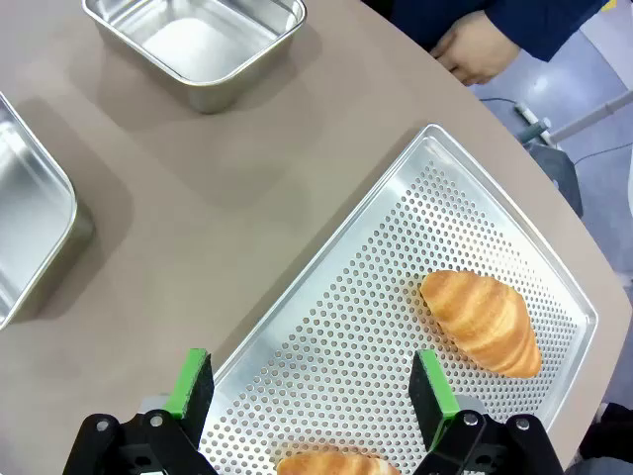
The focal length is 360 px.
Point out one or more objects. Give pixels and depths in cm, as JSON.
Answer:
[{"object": "perforated metal tray", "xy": [396, 267], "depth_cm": 28.1}]

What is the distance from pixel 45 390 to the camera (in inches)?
8.26

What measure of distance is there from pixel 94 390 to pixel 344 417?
19.6cm

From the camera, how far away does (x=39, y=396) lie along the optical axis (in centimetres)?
20.7

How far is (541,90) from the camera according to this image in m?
1.579

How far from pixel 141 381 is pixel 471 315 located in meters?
0.251

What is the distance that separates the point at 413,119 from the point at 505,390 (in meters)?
0.270

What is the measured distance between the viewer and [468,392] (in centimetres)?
27.9

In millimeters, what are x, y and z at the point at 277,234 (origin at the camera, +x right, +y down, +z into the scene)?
(-30, -8, 267)

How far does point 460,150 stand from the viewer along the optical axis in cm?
30.3

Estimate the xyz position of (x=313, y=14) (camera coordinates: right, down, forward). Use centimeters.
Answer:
(-0.5, -22.9, 30.5)

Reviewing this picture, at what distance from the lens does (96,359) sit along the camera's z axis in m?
0.225

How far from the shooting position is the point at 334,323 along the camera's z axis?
10.42 inches

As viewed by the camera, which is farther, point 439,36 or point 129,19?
point 439,36

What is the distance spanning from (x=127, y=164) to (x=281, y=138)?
12.7cm

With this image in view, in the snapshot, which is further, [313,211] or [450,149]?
[450,149]

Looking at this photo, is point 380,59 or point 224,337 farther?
point 380,59

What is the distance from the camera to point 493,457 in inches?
3.26
